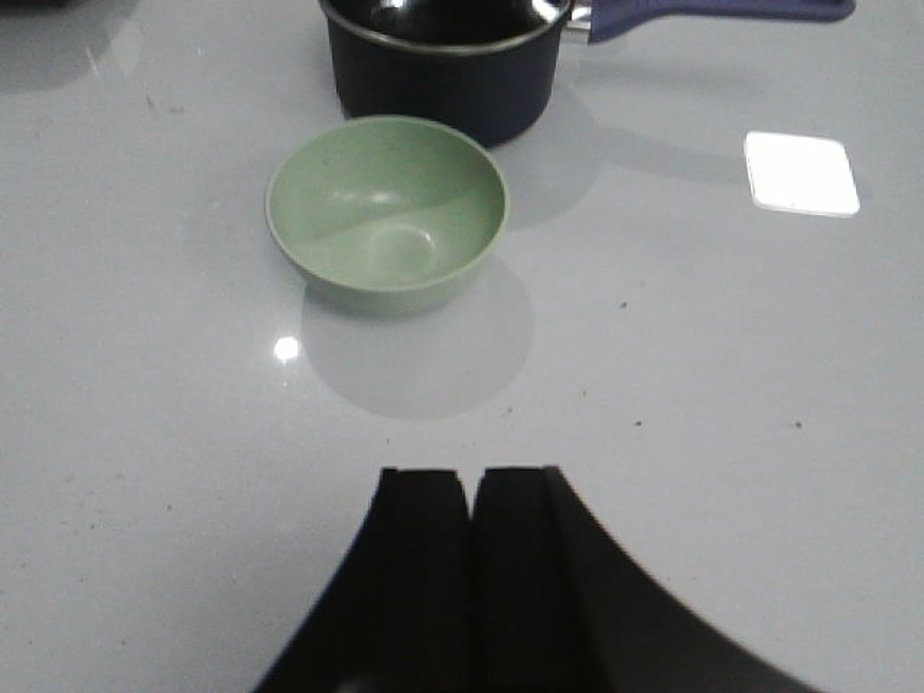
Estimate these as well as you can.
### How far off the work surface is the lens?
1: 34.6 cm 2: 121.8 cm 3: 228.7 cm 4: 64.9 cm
1: 34.6 cm

